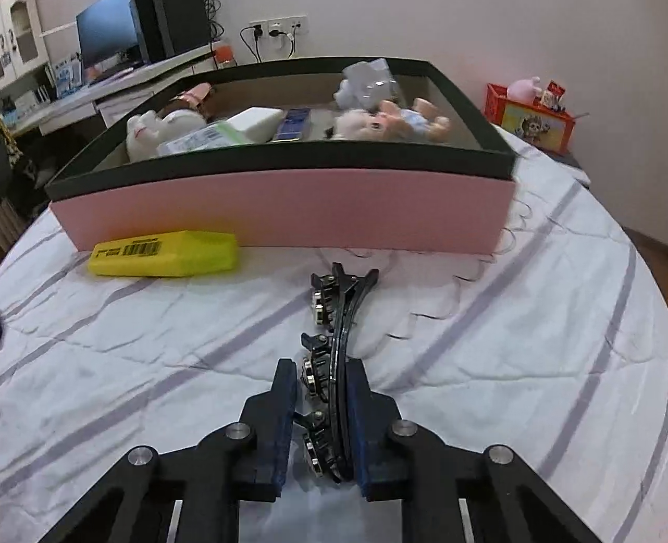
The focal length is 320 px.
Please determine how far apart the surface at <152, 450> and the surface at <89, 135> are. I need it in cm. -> ~215 centimetres
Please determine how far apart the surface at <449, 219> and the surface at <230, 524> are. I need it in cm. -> ~15 centimetres
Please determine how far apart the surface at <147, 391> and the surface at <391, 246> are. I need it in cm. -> ~14 centimetres
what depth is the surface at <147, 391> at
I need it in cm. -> 11 centimetres from the camera.
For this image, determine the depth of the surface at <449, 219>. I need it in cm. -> 15 centimetres from the camera.
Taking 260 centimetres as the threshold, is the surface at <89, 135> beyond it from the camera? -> no
